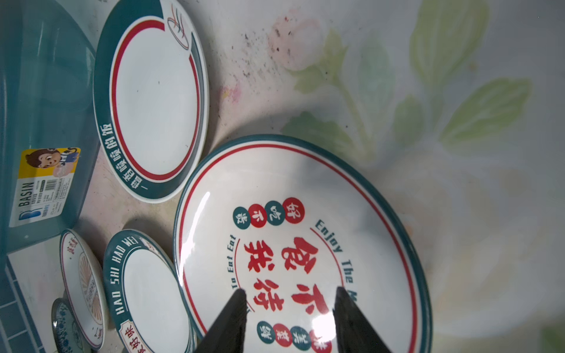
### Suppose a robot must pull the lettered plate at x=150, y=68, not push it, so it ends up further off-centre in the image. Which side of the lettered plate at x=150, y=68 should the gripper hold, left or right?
left

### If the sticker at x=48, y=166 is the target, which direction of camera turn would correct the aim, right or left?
left

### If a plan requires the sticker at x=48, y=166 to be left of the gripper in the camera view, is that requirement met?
yes

